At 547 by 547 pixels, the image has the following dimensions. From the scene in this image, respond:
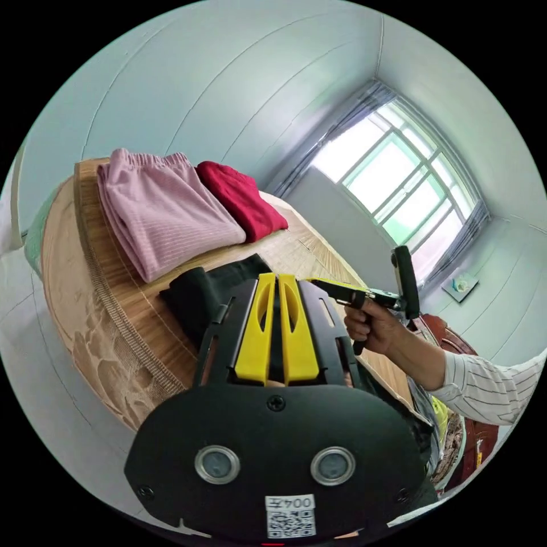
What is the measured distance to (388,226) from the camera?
9.004ft

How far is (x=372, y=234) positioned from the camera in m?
2.862

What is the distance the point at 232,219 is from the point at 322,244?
1.492 metres

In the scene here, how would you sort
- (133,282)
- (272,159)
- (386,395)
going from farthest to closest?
(272,159), (386,395), (133,282)

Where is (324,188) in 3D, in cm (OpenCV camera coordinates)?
(100.9, -184.4, 292.6)

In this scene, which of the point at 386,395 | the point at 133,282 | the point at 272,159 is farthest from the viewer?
the point at 272,159

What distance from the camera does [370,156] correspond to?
239.6 cm

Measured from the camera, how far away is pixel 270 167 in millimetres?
2650

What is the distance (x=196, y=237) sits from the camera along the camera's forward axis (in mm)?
340

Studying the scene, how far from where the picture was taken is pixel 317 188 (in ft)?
9.769

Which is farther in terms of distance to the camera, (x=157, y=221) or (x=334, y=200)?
(x=334, y=200)

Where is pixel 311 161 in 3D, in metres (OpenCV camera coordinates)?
(0.728, -2.367, 2.709)

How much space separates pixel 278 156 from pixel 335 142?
1332 millimetres

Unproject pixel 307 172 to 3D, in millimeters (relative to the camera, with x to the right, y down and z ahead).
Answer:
(686, -2223, 2927)

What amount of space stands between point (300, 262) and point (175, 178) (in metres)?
0.727

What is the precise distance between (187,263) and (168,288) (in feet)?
0.318

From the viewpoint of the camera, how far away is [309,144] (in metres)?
2.554

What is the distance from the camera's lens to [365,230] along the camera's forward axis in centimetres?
288.7

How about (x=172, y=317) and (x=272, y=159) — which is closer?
(x=172, y=317)

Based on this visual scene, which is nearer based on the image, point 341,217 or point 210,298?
point 210,298

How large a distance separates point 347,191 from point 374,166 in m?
0.853

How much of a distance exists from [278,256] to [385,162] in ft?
11.702

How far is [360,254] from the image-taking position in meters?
3.051
